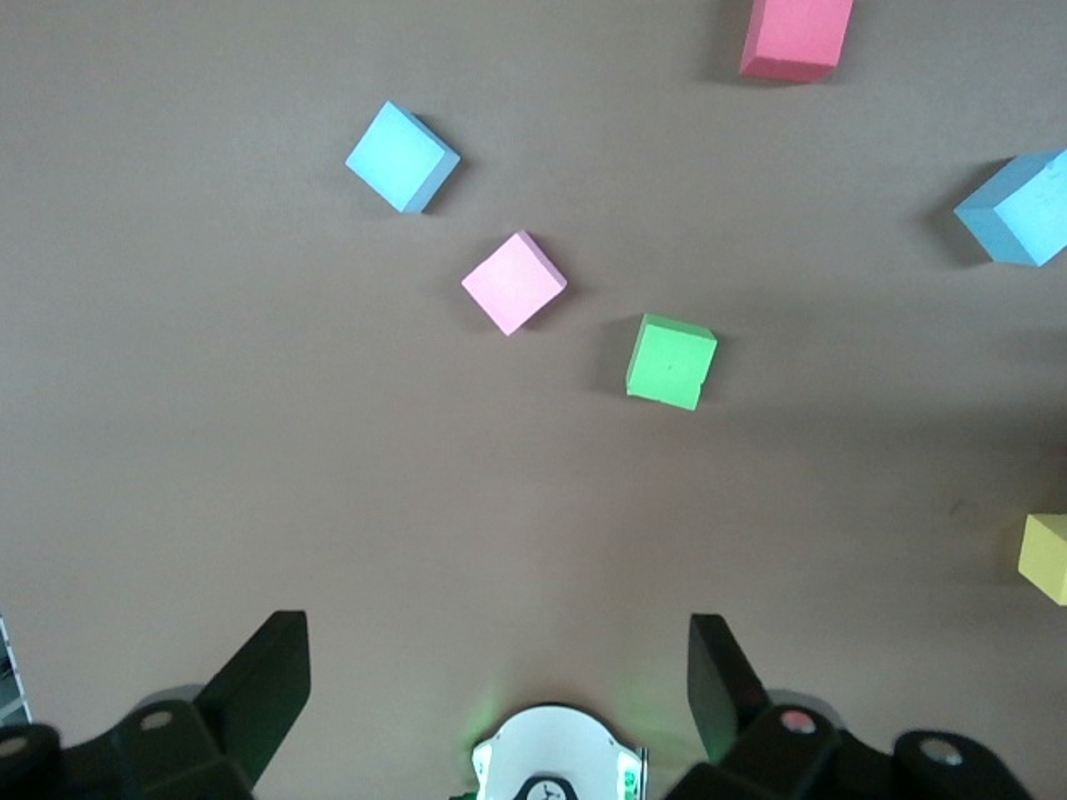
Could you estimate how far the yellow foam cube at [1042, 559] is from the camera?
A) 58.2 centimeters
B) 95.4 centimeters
A
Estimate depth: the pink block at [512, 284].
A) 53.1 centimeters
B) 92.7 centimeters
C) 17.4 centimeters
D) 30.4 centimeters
A
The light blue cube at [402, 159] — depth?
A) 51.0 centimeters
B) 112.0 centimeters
A
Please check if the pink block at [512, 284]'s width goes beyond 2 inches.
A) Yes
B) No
A
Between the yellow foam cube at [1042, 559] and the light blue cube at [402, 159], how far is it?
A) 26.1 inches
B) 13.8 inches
A
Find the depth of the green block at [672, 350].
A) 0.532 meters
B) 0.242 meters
A
